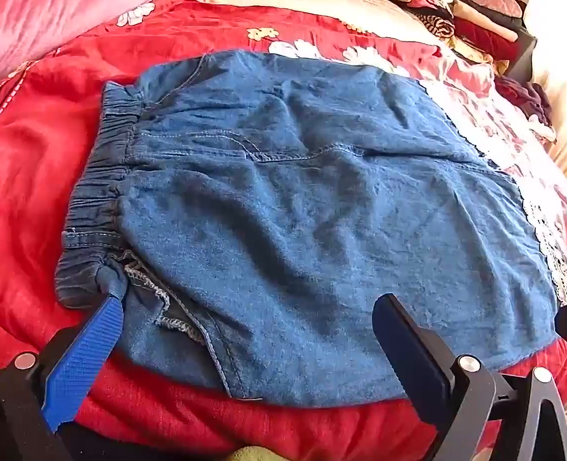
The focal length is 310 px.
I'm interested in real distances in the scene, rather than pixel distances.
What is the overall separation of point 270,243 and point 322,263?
3.5 centimetres

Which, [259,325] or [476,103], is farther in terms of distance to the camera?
[476,103]

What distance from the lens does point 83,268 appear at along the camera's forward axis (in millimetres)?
135

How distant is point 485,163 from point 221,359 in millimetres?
376

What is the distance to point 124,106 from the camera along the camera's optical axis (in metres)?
0.225

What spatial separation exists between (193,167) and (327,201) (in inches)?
3.70

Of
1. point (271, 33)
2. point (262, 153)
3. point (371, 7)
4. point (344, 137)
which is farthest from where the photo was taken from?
point (371, 7)

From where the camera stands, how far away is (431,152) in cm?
28.4

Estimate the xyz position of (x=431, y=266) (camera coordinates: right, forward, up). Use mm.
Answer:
(111, 208, -27)

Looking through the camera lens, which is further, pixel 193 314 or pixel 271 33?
pixel 271 33

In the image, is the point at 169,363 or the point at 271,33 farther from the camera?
the point at 271,33

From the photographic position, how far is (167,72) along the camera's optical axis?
26.8 centimetres

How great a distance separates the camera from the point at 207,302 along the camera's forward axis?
136 mm

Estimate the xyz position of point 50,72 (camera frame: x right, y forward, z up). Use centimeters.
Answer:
(-26.5, 24.3, 18.3)

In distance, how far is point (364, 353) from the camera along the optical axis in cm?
16.3

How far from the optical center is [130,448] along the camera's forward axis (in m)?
0.115

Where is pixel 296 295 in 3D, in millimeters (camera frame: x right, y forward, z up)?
(8, 170, -36)

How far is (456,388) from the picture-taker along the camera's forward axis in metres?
0.067

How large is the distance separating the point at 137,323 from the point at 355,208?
0.158 meters

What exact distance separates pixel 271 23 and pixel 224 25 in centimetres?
9.1

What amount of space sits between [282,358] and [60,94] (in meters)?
0.351

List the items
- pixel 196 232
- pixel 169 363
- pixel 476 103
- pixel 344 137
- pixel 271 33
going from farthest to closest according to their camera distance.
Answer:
pixel 476 103, pixel 271 33, pixel 344 137, pixel 196 232, pixel 169 363

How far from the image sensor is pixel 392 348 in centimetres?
9.6
